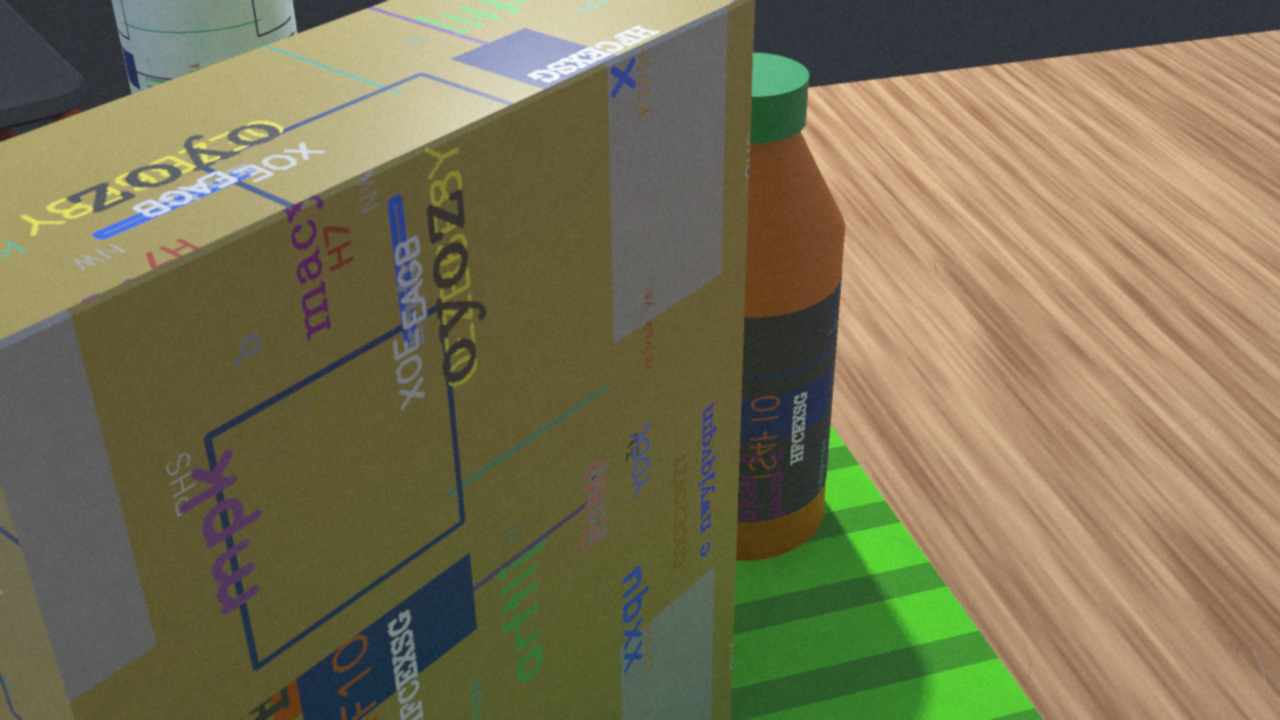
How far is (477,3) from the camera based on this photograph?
275 millimetres

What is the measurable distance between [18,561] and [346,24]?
4.65 inches

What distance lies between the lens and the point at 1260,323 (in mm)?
551

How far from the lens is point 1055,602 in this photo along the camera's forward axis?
42.4 cm

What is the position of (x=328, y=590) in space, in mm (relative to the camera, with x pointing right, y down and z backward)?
(-51, 38, -239)

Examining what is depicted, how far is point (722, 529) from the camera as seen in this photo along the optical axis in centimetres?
34.3

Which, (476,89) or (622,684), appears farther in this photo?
(622,684)

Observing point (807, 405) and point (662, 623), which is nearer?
point (662, 623)

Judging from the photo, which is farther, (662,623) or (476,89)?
(662,623)

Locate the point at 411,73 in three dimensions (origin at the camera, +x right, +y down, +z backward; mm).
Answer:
(-38, -48, -246)

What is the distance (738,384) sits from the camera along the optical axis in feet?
1.07

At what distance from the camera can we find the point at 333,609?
0.793 feet

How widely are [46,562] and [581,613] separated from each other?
0.13 metres

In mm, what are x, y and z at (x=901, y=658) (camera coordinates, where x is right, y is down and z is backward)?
(72, 83, -405)

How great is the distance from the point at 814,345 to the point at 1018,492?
10.6 cm

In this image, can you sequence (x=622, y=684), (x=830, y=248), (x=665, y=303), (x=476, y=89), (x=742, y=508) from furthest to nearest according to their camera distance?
(x=742, y=508) → (x=830, y=248) → (x=622, y=684) → (x=665, y=303) → (x=476, y=89)

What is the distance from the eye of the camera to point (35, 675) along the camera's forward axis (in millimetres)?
208

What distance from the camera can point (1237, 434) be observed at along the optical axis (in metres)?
0.49

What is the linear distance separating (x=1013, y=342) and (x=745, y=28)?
294 millimetres

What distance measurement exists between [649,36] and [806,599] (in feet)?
0.70

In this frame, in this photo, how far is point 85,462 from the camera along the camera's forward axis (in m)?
0.19

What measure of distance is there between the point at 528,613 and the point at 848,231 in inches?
14.18

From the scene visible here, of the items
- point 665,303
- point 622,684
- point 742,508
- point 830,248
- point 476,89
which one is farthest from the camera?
point 742,508
